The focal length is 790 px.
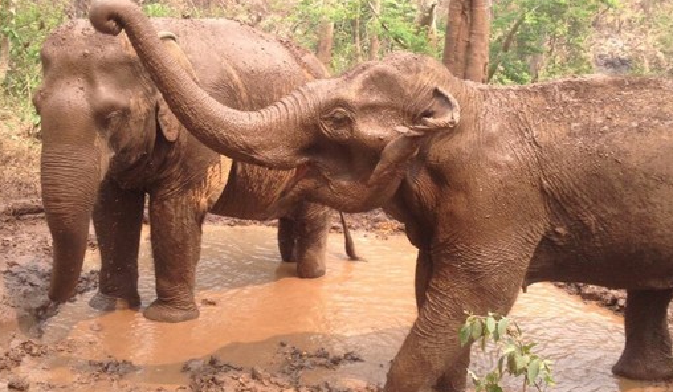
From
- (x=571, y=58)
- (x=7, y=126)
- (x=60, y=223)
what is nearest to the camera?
(x=60, y=223)

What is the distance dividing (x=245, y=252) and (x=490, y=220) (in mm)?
4410

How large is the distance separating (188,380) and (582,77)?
2.97 metres

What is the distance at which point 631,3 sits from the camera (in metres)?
28.7

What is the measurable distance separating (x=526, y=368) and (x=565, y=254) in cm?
111

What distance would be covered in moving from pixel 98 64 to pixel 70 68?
17 centimetres

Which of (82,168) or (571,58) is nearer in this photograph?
(82,168)

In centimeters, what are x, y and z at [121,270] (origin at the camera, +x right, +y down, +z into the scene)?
(-167, 58, 608)

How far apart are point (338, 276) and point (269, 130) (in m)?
3.80

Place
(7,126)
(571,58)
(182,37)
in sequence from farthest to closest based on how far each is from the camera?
(571,58), (7,126), (182,37)

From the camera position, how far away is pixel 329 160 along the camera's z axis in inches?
156

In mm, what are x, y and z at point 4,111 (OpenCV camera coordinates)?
(-4801, -1217, 11262)

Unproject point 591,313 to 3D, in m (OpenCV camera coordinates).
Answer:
(2.19, 1.00, 6.78)

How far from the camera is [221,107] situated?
12.0 ft

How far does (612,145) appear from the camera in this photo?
419 cm

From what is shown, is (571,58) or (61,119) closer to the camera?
(61,119)

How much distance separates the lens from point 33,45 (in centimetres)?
1293

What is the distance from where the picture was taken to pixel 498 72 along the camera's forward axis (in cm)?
1566

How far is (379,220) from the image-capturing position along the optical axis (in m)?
9.31

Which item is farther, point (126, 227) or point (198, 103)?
point (126, 227)

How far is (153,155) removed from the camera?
5339 millimetres

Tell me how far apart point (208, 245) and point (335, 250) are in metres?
1.33

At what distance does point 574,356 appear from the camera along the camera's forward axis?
223 inches
